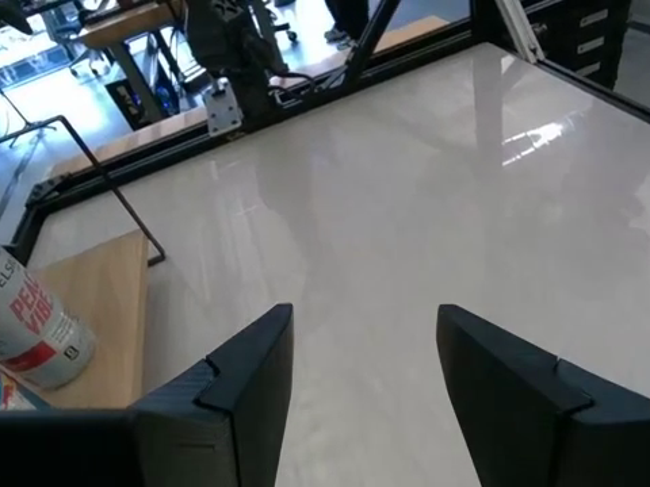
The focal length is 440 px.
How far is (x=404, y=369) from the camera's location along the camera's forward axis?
32.8cm

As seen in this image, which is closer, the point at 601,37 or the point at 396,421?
the point at 396,421

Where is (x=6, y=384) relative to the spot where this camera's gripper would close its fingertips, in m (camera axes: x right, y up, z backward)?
(-0.199, -0.063, -0.146)

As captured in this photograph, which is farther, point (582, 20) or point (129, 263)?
point (582, 20)

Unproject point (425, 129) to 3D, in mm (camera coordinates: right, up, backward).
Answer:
(128, 145, -558)

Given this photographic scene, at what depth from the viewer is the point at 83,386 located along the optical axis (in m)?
0.333

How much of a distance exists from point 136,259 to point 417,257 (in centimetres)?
27.7

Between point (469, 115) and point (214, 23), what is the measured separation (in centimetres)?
35.4

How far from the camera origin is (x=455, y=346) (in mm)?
93

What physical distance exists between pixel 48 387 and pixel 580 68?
827 mm

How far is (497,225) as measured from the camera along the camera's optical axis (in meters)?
0.405

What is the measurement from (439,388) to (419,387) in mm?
14

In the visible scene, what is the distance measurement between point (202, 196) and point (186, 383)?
55.2 cm

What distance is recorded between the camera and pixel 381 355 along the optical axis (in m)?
0.342

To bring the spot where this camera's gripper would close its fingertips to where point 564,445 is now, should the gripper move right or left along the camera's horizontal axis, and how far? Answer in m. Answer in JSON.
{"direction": "right", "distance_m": 0.022}

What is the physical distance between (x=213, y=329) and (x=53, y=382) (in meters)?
0.132

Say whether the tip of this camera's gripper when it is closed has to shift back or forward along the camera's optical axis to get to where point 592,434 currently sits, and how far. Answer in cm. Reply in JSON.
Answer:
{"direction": "back", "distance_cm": 5.6}

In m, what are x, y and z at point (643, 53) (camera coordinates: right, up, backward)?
(1.488, 0.887, -2.032)

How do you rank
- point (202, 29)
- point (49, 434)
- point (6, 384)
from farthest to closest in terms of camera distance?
1. point (202, 29)
2. point (6, 384)
3. point (49, 434)

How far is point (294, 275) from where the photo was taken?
433mm

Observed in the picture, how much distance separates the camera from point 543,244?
0.374 metres

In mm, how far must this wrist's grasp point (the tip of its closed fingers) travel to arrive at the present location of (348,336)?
260

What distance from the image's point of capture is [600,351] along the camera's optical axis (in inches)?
11.69

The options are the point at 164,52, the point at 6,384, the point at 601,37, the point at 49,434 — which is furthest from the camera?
the point at 164,52

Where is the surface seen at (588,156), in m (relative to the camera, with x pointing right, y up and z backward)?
(0.262, 0.087, -0.434)

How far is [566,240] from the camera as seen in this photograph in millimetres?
369

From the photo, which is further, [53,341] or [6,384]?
[53,341]
